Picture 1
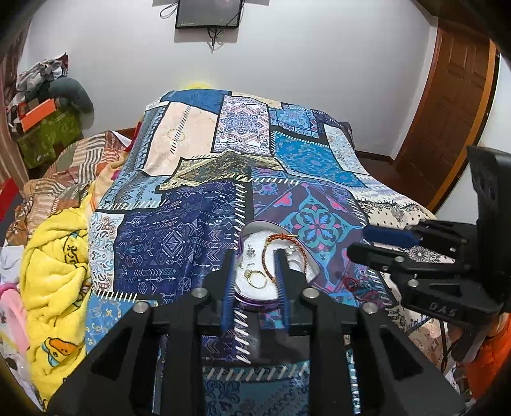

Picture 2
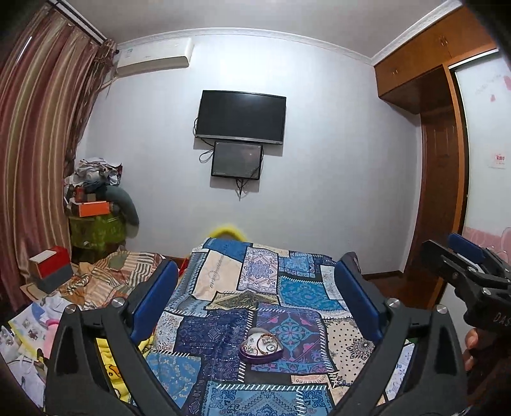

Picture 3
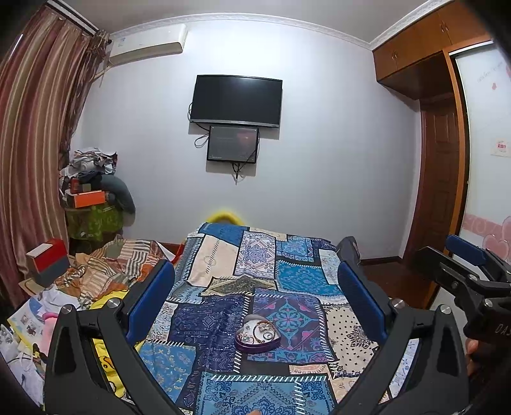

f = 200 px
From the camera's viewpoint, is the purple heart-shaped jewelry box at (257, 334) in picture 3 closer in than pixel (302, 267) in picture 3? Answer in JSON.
{"result": true}
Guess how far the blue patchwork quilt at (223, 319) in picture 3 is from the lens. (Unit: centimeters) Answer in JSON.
{"result_cm": 40.7}
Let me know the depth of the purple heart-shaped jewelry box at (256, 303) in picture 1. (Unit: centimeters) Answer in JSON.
{"result_cm": 16.6}
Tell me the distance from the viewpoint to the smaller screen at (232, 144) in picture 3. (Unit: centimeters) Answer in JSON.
{"result_cm": 147.4}
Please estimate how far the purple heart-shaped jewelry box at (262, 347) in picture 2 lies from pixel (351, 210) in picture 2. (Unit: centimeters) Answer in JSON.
{"result_cm": 165.8}
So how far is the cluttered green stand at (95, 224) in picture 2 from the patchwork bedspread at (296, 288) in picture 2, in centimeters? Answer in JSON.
{"result_cm": 146.2}
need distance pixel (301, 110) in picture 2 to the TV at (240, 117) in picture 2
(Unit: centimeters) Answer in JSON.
{"result_cm": 55.0}
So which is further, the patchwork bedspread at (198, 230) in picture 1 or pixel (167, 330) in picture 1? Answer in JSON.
{"result": "patchwork bedspread at (198, 230) in picture 1"}
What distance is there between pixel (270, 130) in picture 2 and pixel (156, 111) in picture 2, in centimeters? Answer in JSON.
{"result_cm": 107.8}
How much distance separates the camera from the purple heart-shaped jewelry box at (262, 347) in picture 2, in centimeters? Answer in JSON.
{"result_cm": 36.1}
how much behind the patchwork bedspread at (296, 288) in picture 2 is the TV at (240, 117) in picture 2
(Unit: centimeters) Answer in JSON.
{"result_cm": 69.4}
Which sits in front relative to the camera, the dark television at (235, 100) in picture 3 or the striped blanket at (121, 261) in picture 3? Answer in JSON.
{"result": "striped blanket"}
